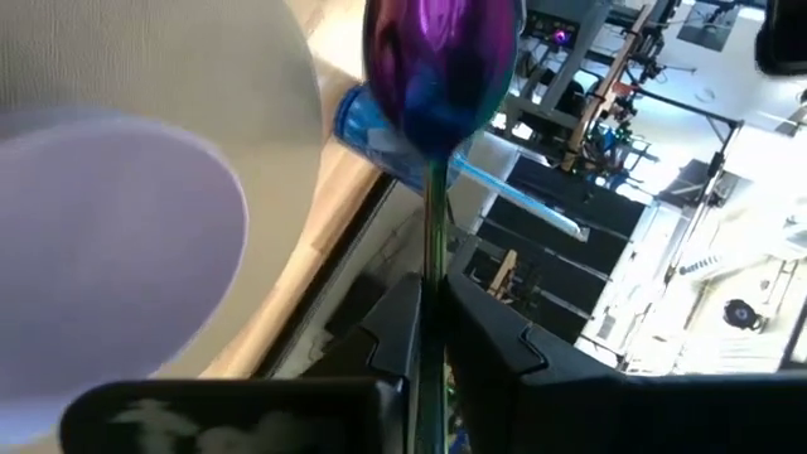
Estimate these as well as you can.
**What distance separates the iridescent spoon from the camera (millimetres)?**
96 millimeters

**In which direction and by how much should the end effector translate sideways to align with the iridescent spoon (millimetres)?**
2 millimeters to the left

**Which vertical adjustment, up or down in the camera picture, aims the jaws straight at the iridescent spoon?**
up

